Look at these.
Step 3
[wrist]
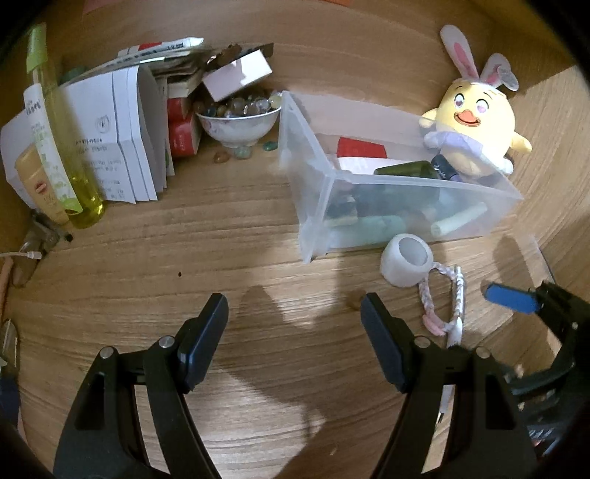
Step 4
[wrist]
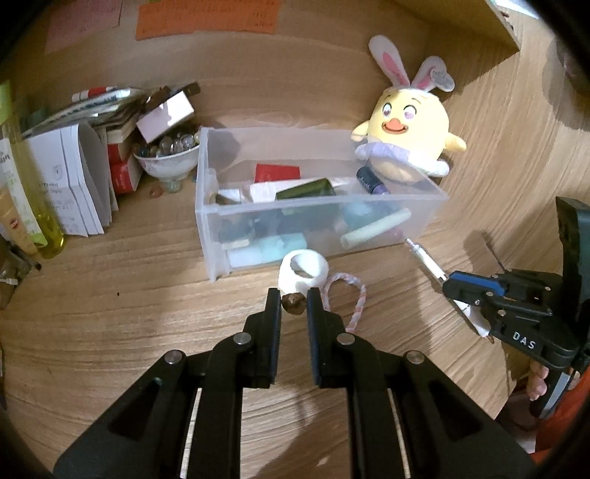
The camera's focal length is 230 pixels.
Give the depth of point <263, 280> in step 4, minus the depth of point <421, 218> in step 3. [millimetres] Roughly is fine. 40 mm
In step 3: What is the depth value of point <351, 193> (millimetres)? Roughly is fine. 119 mm
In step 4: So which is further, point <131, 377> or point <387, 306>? point <387, 306>
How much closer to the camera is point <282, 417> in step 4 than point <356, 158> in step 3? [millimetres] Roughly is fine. 102 mm
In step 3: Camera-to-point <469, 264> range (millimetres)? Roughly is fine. 182 mm
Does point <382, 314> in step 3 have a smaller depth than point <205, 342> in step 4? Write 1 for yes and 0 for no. 1
